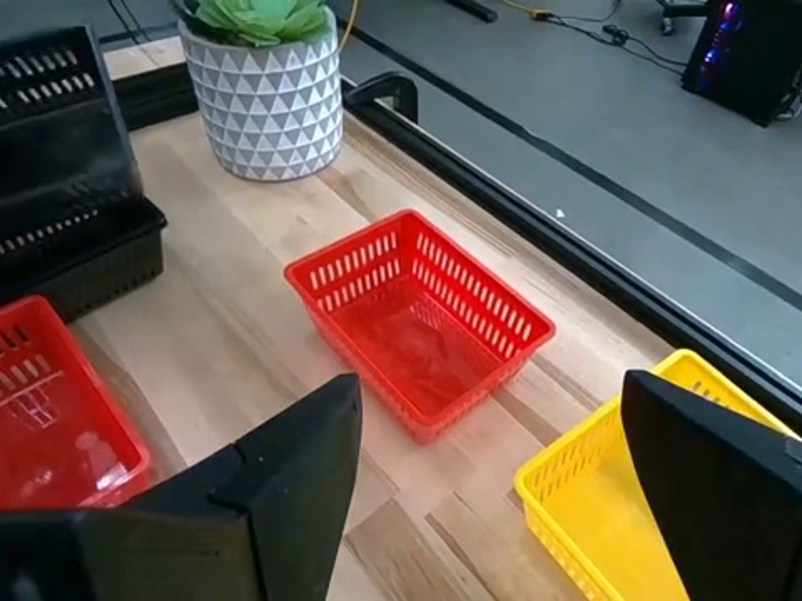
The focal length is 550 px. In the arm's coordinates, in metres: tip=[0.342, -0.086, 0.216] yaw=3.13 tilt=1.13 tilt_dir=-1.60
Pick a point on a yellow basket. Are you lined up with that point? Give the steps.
Yellow basket: pixel (590, 520)
Spot straight below the gripper: below the image
Error right in the image ≈ 0.086 m
Error up in the image ≈ 0.069 m
Image right, in the arm's axes = (cos(yaw), sin(yaw)) = (cos(3.13), sin(3.13)) = (-1.000, 0.012)
Image up, in the arm's axes = (-sin(yaw), cos(yaw)) = (-0.012, -1.000)
Move = error right * image right + error up * image up = 0.086 * (-1.000, 0.012) + 0.069 * (-0.012, -1.000) = (-0.087, -0.068) m
New position = tip + move = (0.342, -0.086) + (-0.087, -0.068) = (0.255, -0.154) m
Length of the move = sqrt((-0.087)^2 + (-0.068)^2) = 0.110 m
Lined up (within 0.02 m)? 0.110 >= 0.02, so no
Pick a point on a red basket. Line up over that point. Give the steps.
Red basket: pixel (433, 331)
Spot straight below the gripper: below the image
Error right in the image ≈ -0.011 m
Error up in the image ≈ 0.205 m
Image right, in the arm's axes = (cos(yaw), sin(yaw)) = (cos(3.13), sin(3.13)) = (-1.000, 0.012)
Image up, in the arm's axes = (-sin(yaw), cos(yaw)) = (-0.012, -1.000)
Move = error right * image right + error up * image up = -0.011 * (-1.000, 0.012) + 0.205 * (-0.012, -1.000) = (0.009, -0.205) m
New position = tip + move = (0.342, -0.086) + (0.009, -0.205) = (0.351, -0.291) m
Length of the move = sqrt(0.009^2 + (-0.205)^2) = 0.205 m
Lined up already (within 0.02 m)? 0.205 >= 0.02, so no
